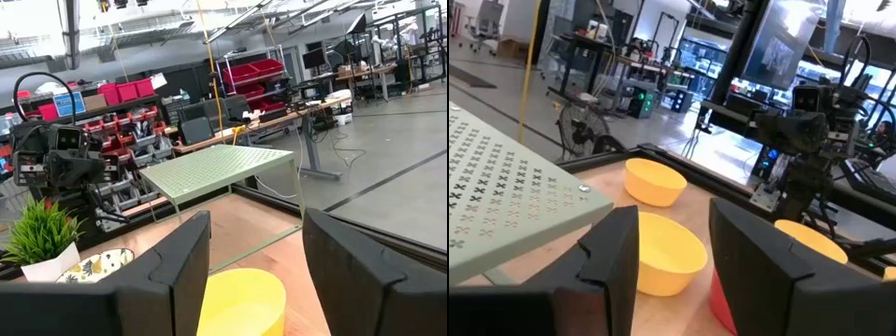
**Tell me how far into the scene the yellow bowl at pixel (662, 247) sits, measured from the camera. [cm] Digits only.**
44.2

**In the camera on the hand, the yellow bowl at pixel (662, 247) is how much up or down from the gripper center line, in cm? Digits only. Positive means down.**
21.4

